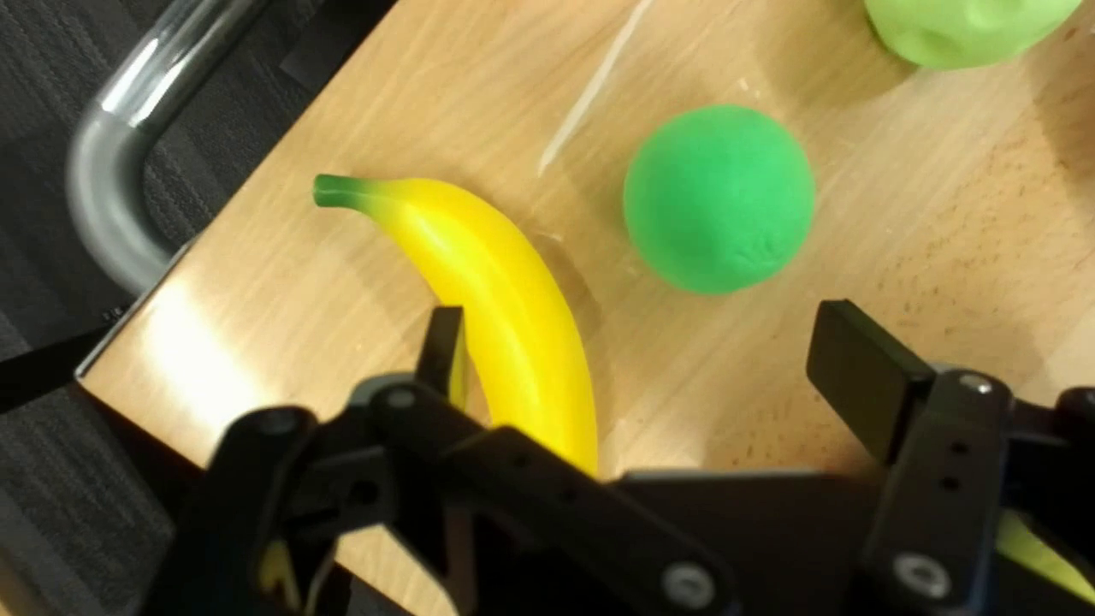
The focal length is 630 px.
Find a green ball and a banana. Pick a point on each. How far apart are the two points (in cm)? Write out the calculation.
Green ball: pixel (720, 180), depth ≈ 18.4 cm
Banana: pixel (481, 266), depth ≈ 19.7 cm
Offset in the image plane ≈ 7.6 cm
Depth offset = 19.7 − 18.4 = 1.3 cm
Total distance = √(offset in the image plane² + depth offset²) = √(7.6² + 1.3²) = 7.7 cm
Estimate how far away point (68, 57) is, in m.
0.921
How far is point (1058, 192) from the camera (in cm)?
25.0
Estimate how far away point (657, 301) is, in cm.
23.7
